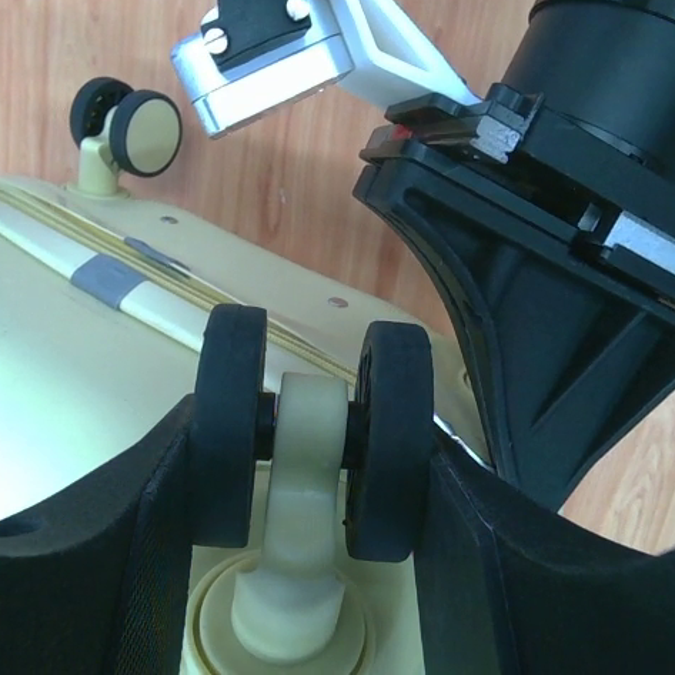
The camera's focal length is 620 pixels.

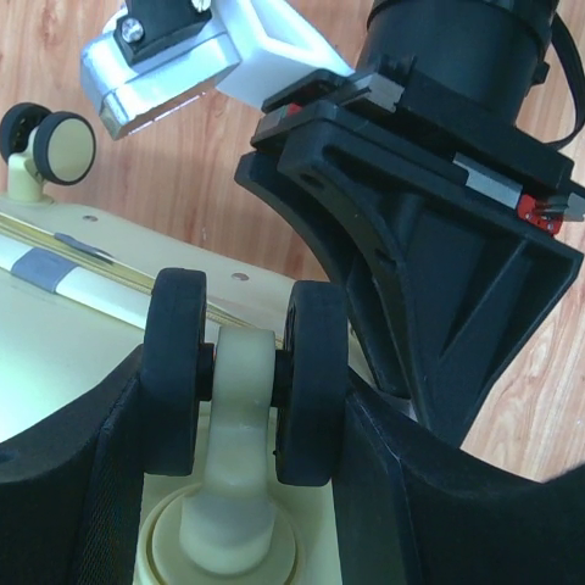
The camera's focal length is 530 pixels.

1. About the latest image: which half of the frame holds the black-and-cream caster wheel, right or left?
Left
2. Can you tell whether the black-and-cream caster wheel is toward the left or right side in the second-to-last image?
Left
